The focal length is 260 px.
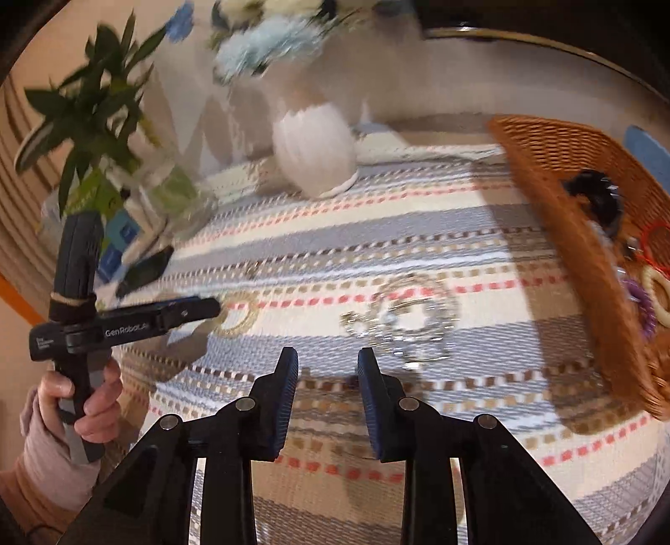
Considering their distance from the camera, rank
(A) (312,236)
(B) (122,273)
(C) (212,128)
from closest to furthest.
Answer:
(A) (312,236)
(C) (212,128)
(B) (122,273)

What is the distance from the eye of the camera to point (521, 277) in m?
0.16

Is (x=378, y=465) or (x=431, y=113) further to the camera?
(x=431, y=113)

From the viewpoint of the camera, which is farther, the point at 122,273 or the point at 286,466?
the point at 122,273

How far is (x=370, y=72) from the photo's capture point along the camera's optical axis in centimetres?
28.0

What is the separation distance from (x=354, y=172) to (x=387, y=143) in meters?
0.07

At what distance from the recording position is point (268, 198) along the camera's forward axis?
368 mm

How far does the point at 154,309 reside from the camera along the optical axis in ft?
0.49

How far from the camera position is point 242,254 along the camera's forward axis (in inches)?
11.61

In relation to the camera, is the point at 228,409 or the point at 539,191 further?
the point at 539,191

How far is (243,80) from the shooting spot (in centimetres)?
19.4

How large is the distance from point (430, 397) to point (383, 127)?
0.34 metres

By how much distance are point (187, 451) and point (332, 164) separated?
27.7cm

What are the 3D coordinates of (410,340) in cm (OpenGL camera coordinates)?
(4.9, -4.4, -16.0)

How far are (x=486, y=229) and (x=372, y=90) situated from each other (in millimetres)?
260

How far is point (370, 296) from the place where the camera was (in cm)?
19.4

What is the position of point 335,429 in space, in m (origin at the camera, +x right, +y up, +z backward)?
(0.001, -0.094, -0.136)

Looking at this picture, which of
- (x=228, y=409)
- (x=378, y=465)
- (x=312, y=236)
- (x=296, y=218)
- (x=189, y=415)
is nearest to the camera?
(x=228, y=409)

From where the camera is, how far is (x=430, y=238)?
211mm

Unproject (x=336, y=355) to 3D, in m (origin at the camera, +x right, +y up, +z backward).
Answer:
(0.001, -0.056, -0.171)

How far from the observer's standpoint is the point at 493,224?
0.20 metres

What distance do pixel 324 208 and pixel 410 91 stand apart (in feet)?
0.72

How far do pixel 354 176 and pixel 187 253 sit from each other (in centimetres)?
27.5
